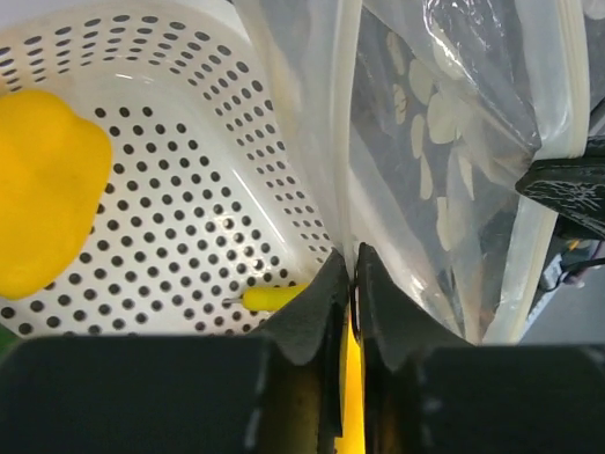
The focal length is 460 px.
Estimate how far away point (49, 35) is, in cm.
17.8
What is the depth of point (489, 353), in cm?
3.3
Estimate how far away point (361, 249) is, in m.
0.139
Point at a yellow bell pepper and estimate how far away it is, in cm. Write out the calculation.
Pixel: (46, 159)
Endpoints: (46, 93), (46, 284)
Size in pixels = 284 - 93 = 191 px
True size ≈ 8.3 cm
Distance = focal length × true size / size in pixels = 460 × 8.3 / 191 = 20.0 cm
